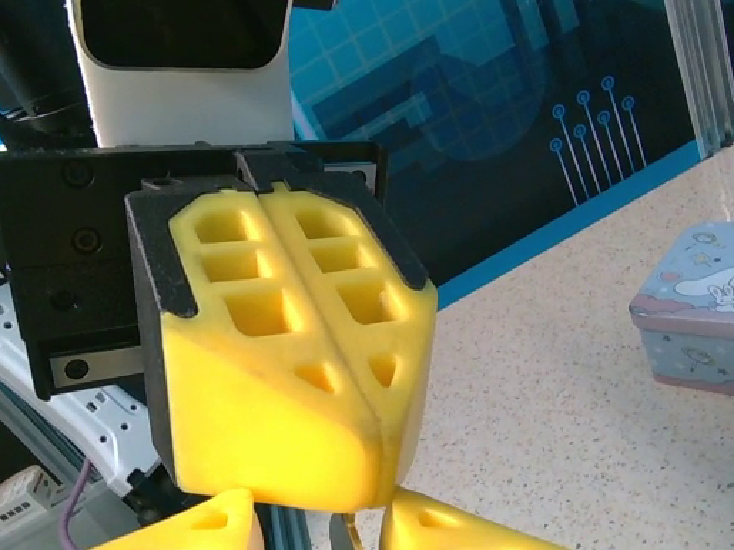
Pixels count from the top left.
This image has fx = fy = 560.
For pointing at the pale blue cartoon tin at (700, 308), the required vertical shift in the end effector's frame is down.
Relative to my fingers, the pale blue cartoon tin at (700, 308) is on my right.
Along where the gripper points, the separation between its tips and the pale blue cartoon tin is 0.295 meters.
